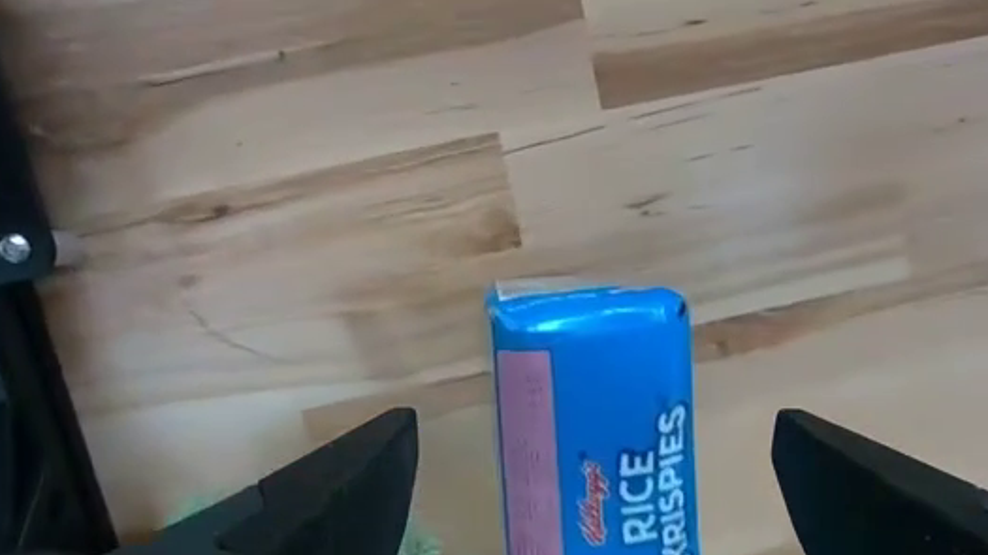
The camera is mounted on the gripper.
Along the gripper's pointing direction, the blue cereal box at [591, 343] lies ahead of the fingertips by 0.014 meters.
